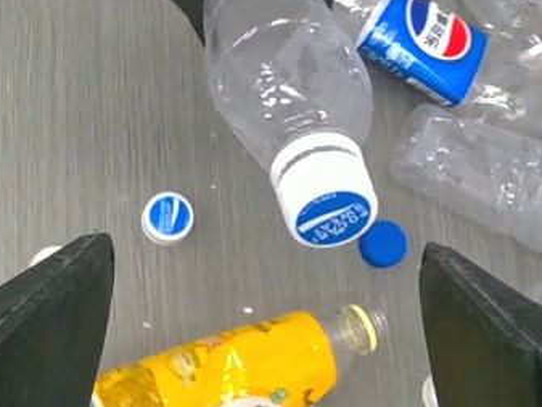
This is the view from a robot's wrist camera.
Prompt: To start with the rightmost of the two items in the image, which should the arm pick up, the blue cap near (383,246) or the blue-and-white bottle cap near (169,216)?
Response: The blue cap

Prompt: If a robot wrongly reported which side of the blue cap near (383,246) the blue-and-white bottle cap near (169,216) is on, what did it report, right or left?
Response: Right

